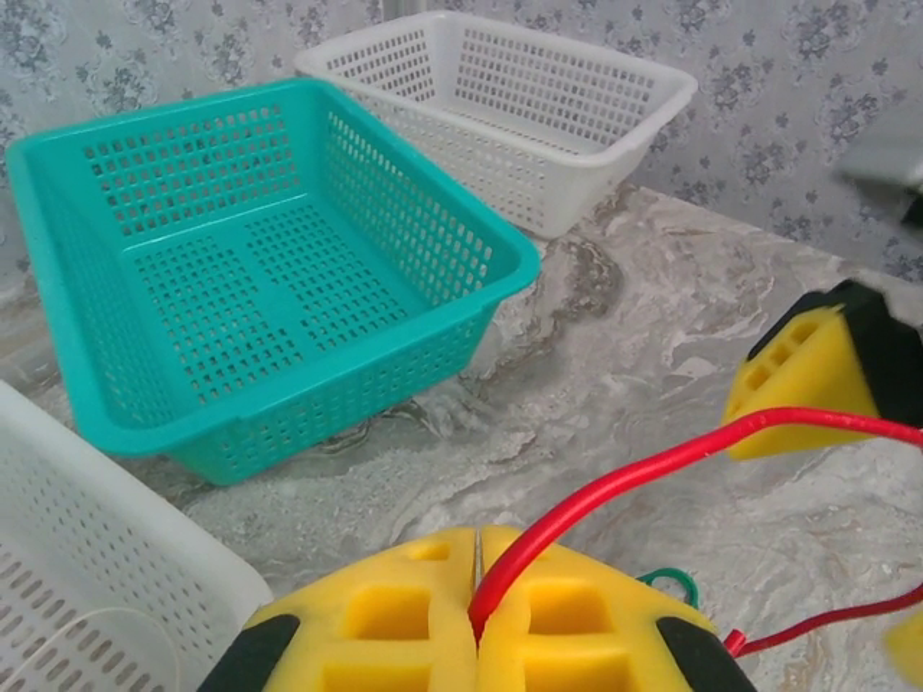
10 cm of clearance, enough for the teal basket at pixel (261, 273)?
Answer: no
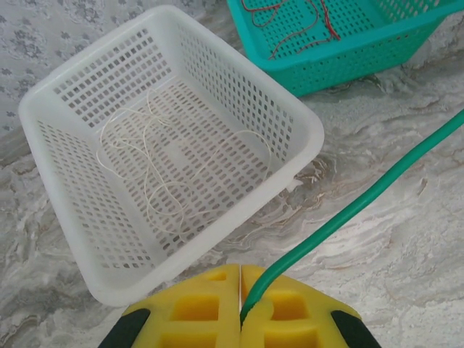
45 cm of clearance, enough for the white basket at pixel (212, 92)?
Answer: yes
